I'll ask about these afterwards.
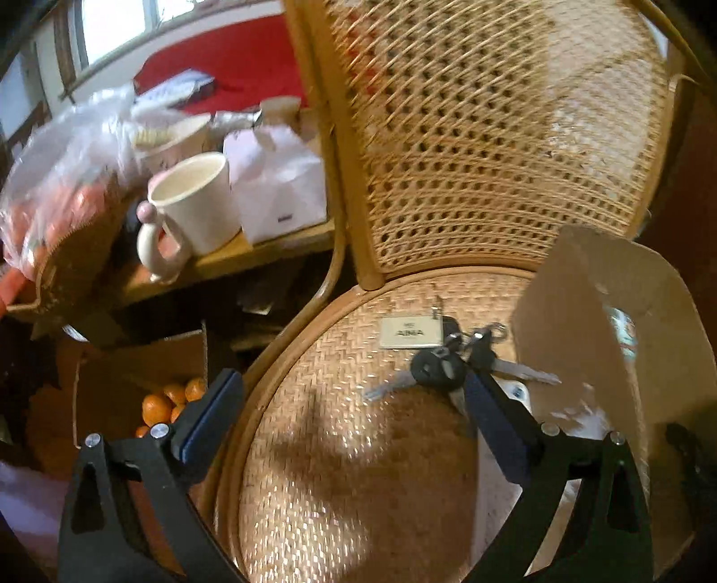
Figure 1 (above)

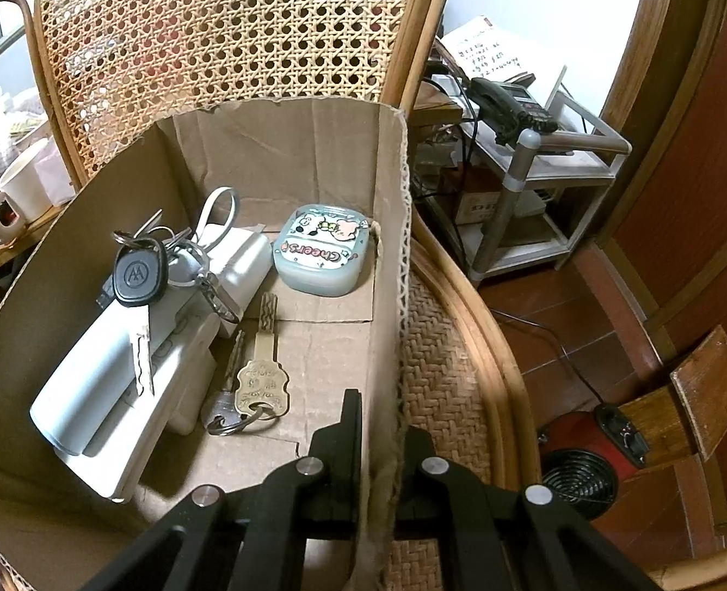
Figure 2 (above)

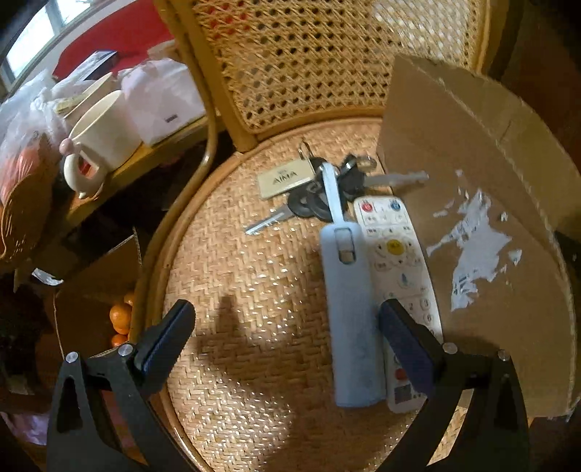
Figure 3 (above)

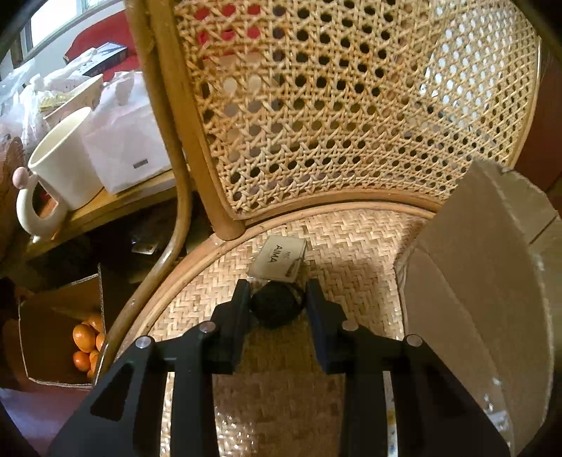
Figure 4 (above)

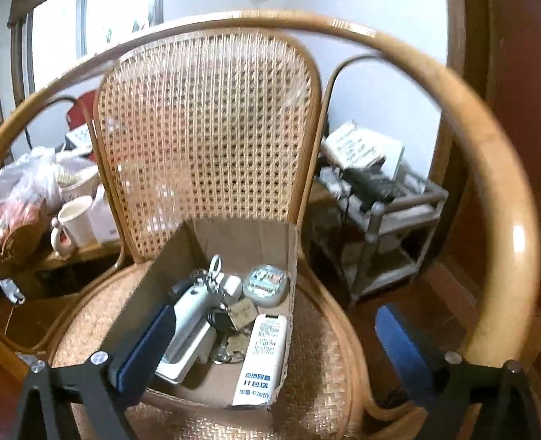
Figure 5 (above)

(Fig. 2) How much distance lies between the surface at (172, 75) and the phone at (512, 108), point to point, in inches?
about 20.0 inches

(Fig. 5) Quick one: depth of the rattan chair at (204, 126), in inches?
about 14.3 inches

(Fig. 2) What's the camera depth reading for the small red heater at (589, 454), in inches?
about 15.6 inches

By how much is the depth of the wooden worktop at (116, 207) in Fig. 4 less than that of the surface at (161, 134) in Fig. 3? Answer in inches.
1.9 inches

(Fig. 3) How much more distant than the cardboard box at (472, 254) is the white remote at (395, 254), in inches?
about 2.0 inches

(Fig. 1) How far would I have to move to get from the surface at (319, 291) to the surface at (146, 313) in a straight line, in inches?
about 13.9 inches

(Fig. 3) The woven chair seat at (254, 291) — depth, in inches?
about 6.0 inches

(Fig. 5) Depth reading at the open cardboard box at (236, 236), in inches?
about 13.7 inches

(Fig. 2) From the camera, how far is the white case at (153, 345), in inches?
about 5.2 inches

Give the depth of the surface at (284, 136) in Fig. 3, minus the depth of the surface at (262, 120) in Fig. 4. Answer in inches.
4.7 inches

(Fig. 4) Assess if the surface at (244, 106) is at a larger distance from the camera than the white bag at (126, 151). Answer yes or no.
no

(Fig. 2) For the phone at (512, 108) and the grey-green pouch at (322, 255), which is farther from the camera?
the phone

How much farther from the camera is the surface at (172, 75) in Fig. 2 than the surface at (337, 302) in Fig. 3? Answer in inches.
3.4 inches

